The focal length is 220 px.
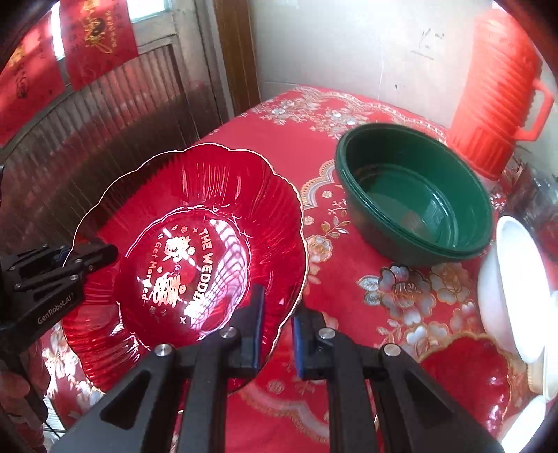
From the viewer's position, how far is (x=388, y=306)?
0.502 feet

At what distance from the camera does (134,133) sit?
14.82 inches

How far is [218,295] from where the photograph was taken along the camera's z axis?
14.6cm

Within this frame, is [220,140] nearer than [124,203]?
No

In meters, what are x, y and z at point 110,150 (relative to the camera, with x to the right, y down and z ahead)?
(-0.371, -0.191, 0.343)

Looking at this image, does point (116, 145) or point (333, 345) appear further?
point (116, 145)

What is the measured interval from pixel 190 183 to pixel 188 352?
150mm

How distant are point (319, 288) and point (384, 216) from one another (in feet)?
0.254

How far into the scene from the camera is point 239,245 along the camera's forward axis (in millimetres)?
164

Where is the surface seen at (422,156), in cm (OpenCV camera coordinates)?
(17.8, -9.7, 20.6)

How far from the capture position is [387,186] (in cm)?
22.7

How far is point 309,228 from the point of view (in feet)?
0.666

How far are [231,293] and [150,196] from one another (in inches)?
4.76

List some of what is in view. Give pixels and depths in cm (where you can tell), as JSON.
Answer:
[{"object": "tabletop", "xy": [286, 146], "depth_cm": 28.6}, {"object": "dark green bowls", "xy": [415, 199], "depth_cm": 21.5}, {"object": "ribbed orange jug", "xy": [499, 94]}]

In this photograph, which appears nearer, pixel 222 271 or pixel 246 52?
pixel 222 271

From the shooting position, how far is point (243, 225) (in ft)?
0.551

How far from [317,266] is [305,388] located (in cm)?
10.1

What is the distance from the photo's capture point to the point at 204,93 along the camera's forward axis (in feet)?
1.559
